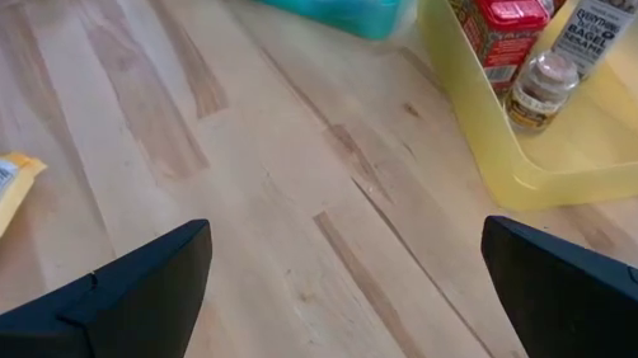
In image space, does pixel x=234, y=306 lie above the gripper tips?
no
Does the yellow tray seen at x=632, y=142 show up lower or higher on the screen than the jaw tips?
higher
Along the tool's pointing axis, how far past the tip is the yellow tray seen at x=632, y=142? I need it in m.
0.234 m
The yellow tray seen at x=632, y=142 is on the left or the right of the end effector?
right
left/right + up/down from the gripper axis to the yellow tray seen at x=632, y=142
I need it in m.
right by 0.249 m, down by 0.043 m
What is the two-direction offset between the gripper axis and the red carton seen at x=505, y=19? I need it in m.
right by 0.125 m, up by 0.053 m
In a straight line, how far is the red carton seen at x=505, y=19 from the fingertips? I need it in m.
0.267 m
